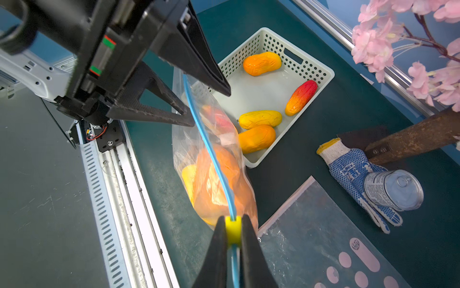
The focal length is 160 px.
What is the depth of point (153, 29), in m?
0.097
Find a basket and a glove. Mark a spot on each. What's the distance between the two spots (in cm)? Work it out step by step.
Basket: pixel (264, 92), depth ≈ 51.1 cm
Glove: pixel (350, 166), depth ≈ 41.3 cm
Difference in the image plane ≈ 28.3 cm
Depth difference = 51.1 - 41.3 = 9.8 cm
Straight-line distance = √(difference in the image plane² + depth difference²) = √(28.3² + 9.8²) = 29.9 cm
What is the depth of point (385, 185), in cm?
34.1
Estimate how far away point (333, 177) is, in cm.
41.3
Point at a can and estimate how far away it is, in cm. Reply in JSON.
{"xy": [393, 189], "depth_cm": 33.6}
